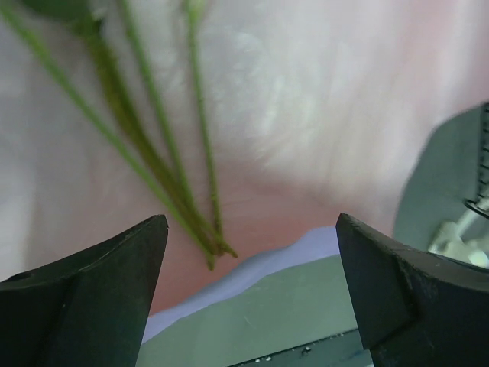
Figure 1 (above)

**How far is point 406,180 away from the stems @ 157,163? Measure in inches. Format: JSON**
{"answer_in": 11.1}

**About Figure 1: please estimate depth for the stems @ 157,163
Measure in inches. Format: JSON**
{"answer_in": 7.5}

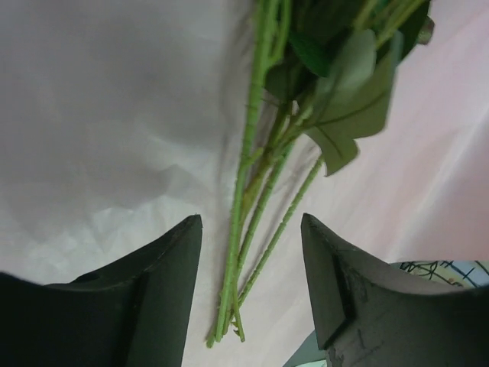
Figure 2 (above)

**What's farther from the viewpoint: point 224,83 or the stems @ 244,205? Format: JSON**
{"answer": "stems @ 244,205"}

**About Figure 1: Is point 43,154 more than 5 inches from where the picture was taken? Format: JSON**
{"answer": true}

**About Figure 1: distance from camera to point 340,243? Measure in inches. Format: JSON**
{"answer_in": 5.7}

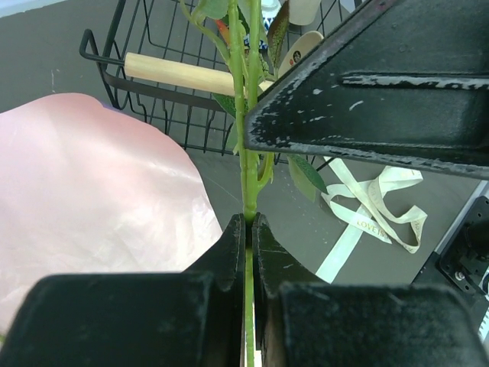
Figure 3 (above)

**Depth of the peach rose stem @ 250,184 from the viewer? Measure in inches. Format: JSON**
{"answer_in": 5.0}

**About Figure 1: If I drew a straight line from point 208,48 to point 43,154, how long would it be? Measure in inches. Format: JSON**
{"answer_in": 4.3}

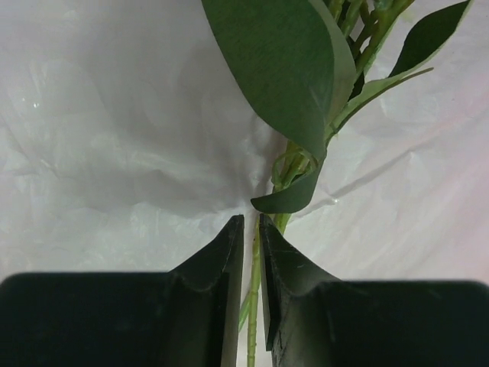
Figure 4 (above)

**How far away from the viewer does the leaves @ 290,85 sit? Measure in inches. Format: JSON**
{"answer_in": 3.6}

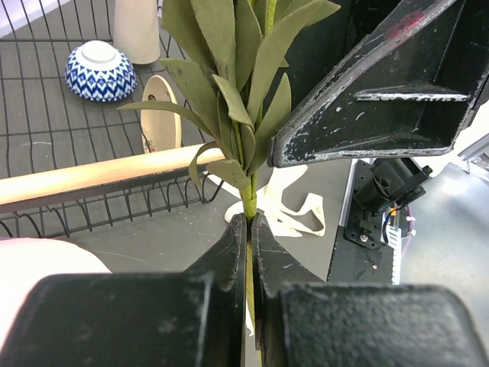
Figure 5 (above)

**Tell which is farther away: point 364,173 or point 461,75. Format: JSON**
{"answer": "point 364,173"}

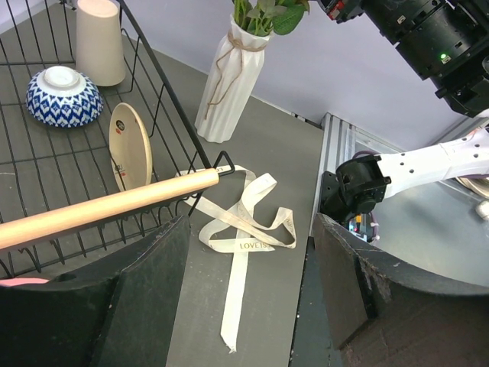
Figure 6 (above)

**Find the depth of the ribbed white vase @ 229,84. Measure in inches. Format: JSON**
{"answer_in": 19.5}

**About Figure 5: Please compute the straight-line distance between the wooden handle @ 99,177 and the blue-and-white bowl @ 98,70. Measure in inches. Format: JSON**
{"answer_in": 12.3}

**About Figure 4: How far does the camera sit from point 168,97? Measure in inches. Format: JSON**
{"answer_in": 4.7}

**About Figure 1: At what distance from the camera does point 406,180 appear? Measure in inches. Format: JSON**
{"answer_in": 13.3}

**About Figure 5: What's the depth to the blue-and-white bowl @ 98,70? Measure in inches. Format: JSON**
{"answer_in": 18.8}

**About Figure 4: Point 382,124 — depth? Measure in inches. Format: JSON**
{"answer_in": 5.9}

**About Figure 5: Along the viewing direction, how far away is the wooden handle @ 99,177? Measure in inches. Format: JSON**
{"answer_in": 9.8}

